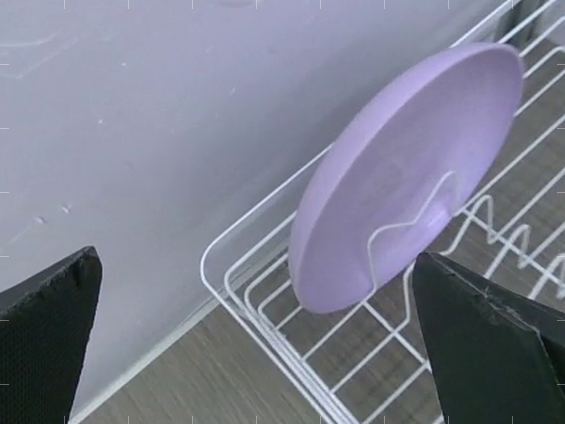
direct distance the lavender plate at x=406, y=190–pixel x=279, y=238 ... 0.122 metres
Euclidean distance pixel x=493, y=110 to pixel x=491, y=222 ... 0.103 metres
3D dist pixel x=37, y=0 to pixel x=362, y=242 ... 0.232 metres
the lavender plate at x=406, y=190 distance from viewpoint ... 0.348 metres
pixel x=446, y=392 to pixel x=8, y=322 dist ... 0.098 metres
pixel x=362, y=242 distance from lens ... 0.346 metres
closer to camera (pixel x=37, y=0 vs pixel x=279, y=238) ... pixel x=37, y=0
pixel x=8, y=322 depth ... 0.095 metres
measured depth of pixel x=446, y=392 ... 0.127 metres
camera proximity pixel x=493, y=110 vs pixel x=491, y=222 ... pixel x=493, y=110
